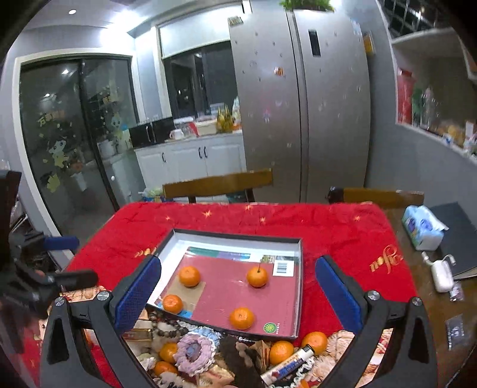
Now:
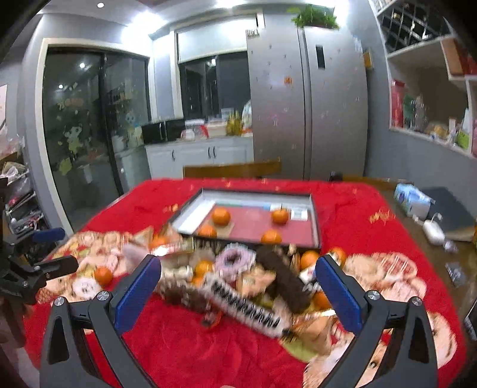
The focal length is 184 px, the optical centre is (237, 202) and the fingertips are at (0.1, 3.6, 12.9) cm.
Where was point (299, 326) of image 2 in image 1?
out of view
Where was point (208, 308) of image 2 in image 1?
out of view
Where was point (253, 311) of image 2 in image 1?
out of view
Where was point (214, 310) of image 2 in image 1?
out of view
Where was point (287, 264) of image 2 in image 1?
[249, 366]
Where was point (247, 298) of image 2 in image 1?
out of view
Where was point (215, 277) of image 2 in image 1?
[171, 378]
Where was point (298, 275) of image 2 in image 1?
[261, 376]
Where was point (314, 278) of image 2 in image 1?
[279, 380]
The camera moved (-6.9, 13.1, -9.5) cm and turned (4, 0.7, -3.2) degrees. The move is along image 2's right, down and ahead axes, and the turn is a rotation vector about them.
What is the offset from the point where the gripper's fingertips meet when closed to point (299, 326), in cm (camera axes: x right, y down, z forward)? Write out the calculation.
Match in image 1: out of view, so can't triangulate
Depth ~ 18.5 cm
Right of the camera ~ 7.8 cm
Down from the camera ~ 15.8 cm
Offset = (right, down, depth) - fingertips = (7.8, 15.8, 18.5) - (0.1, 3.6, 12.9) = (7.7, 12.2, 5.6) cm
If I closed now, would that point be between the fingertips? no
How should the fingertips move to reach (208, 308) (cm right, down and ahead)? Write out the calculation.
Match in image 1: out of view, so can't triangulate
Depth ~ 21.9 cm
Right of the camera ~ -4.0 cm
Down from the camera ~ 14.5 cm
Offset = (right, down, depth) - fingertips = (-4.0, 14.5, 21.9) - (0.1, 3.6, 12.9) = (-4.1, 10.9, 9.0) cm
If I closed now, would that point be between the fingertips? no
